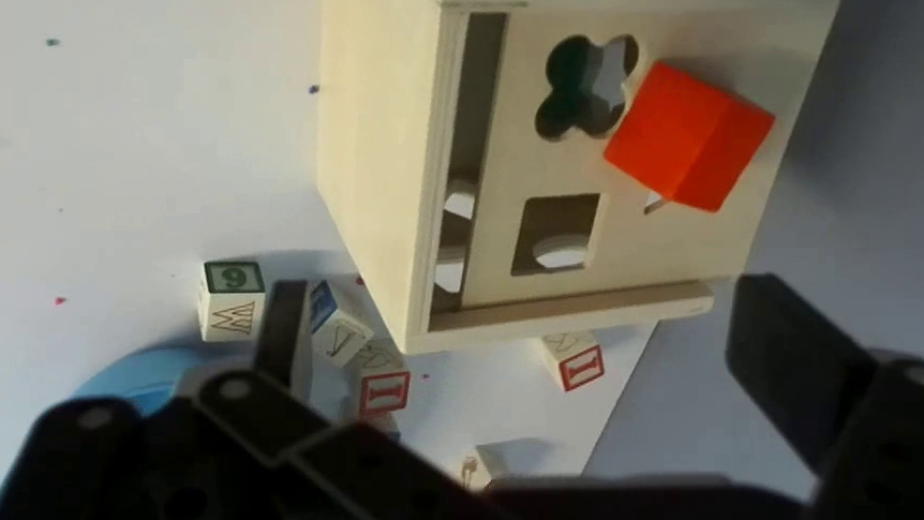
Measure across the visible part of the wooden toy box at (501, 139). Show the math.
Physical size: about 20.1 cm
Opposite edges: (317, 115), (777, 175)
Size in pixels = sqrt((777 - 317)^2 + (175 - 115)^2) = 464 px
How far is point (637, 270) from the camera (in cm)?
32.4
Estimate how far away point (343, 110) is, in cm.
34.9
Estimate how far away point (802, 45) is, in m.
0.28
